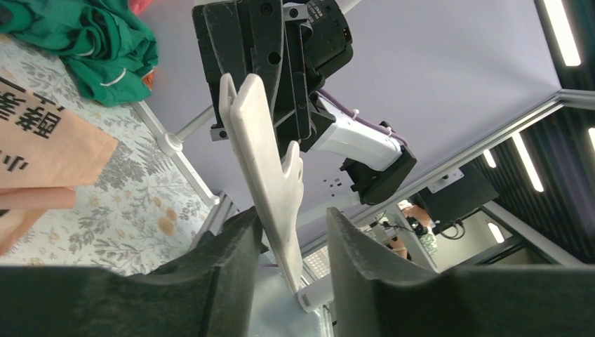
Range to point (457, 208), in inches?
Looks like 39.1in.

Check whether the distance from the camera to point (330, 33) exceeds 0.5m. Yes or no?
No

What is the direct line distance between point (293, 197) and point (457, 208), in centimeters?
Just about 99.1cm.

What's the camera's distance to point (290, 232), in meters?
0.162m, roughly.

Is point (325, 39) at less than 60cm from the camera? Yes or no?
Yes

